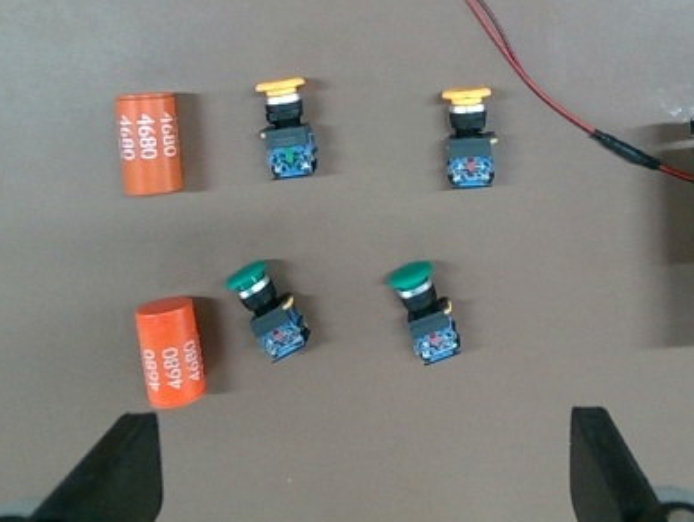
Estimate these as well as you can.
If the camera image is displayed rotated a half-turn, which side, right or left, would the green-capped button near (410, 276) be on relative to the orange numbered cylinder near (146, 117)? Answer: left
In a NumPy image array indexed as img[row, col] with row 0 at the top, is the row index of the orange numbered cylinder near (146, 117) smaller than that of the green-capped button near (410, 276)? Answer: yes
